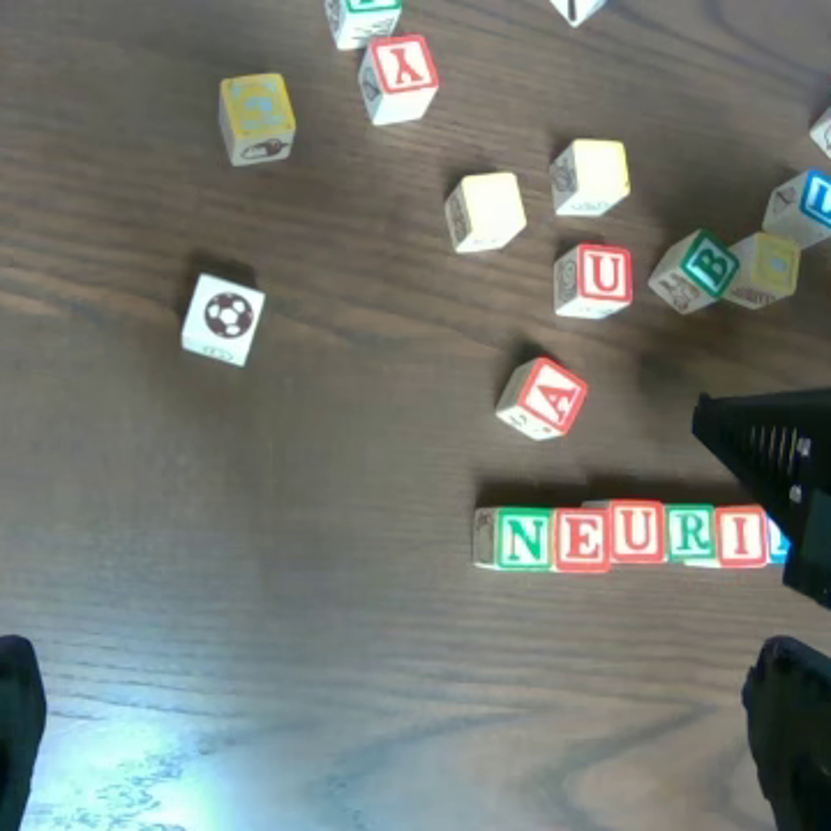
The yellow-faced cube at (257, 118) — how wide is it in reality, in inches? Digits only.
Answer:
1.3
